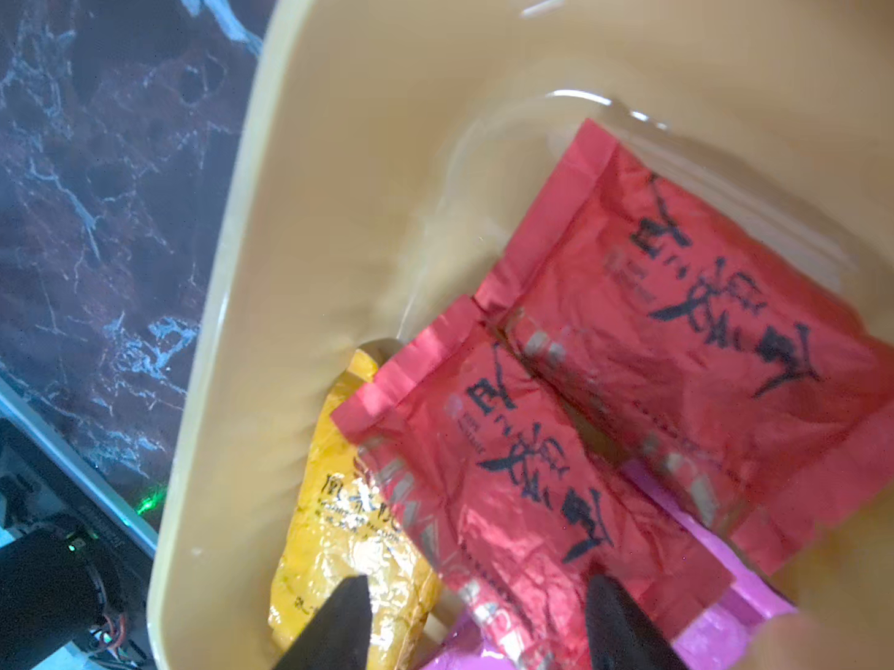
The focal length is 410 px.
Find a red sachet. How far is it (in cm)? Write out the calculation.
Pixel: (520, 514)
Edge pixels: (445, 583), (588, 452)
Apparent span = sqrt((588 - 445)^2 + (583 - 452)^2) = 194 px
Actual span: about 4.9 cm
Depth = focal length * actual span / apparent span = 410 * 4.9 / 194 = 10.4 cm
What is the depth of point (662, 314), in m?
0.094
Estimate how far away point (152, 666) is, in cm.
26.0
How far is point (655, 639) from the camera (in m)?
0.073
